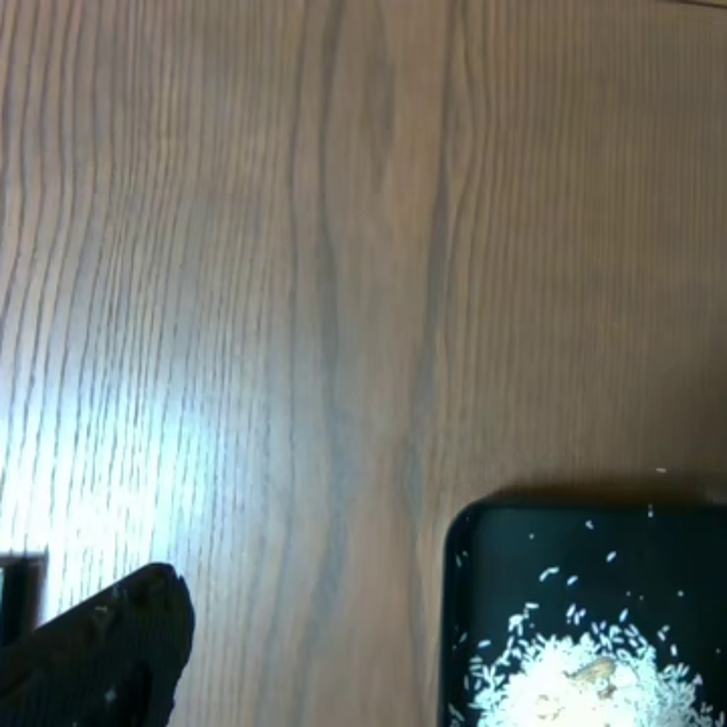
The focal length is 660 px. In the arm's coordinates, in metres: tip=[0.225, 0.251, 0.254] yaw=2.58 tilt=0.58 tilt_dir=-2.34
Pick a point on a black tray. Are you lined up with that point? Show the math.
Black tray: at (685, 546)
Where the gripper would land: (388, 480)
Offset right in the picture ≈ 0.168 m
Offset up in the picture ≈ -0.036 m
Picture right, in the arm's axes = (cos(yaw), sin(yaw)) = (cos(2.58), sin(2.58)) = (-0.846, 0.533)
Picture up, in the arm's axes = (-sin(yaw), cos(yaw)) = (-0.533, -0.846)
Move = offset right × picture right + offset up × picture up = 0.168 × (-0.846, 0.533) + (-0.036) × (-0.533, -0.846) = (-0.123, 0.120) m
Target = tip + move = (0.225, 0.251) + (-0.123, 0.120) = (0.102, 0.371) m
Distance to move = √((-0.123)² + 0.120²) = 0.172 m
Lined up (within 0.02 m)? 0.172 ≥ 0.02, so no
